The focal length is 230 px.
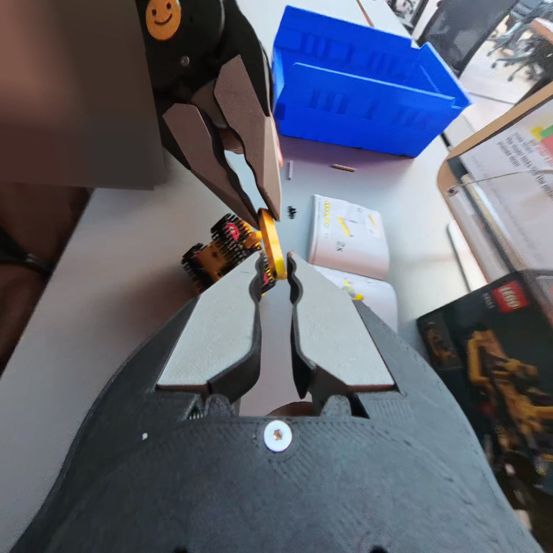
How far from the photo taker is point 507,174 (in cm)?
25.7

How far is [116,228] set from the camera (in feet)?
0.844

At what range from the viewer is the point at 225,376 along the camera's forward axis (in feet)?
0.216

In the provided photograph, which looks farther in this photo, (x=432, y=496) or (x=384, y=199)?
(x=384, y=199)

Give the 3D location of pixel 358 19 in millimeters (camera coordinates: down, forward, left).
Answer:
(-945, 853, -301)

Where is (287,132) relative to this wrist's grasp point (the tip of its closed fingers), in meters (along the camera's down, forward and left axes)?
(-0.228, 0.237, -0.018)

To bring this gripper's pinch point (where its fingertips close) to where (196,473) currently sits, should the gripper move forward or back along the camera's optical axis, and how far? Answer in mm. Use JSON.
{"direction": "back", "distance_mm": 108}

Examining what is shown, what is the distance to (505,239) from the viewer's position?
245 millimetres

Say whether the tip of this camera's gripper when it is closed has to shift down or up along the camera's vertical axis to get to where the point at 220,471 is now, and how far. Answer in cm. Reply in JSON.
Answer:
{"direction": "down", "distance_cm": 5.2}

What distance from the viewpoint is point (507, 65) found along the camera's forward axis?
131.73 inches

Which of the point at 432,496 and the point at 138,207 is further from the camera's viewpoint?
the point at 138,207

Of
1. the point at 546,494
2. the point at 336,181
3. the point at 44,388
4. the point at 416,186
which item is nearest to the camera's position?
the point at 546,494

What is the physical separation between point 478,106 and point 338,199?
143.32 inches

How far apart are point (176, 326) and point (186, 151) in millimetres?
134

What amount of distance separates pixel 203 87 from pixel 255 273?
149 mm

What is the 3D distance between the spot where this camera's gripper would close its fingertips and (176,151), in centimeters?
10.2

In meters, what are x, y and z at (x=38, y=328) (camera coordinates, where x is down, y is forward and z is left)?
(0.045, 0.199, 0.205)

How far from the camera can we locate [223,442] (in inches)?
1.91

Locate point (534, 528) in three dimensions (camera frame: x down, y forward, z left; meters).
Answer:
(0.184, 0.169, -0.188)

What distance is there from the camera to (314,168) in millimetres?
372

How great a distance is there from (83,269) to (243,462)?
0.265 m

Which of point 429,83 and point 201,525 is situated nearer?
point 201,525

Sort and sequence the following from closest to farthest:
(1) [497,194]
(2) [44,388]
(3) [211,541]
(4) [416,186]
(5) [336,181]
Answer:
1. (3) [211,541]
2. (2) [44,388]
3. (1) [497,194]
4. (5) [336,181]
5. (4) [416,186]

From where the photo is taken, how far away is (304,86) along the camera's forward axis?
1.065ft

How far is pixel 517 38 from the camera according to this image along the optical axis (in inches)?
130.96

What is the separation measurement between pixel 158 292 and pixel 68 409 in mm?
110

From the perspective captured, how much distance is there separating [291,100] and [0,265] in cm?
38.9
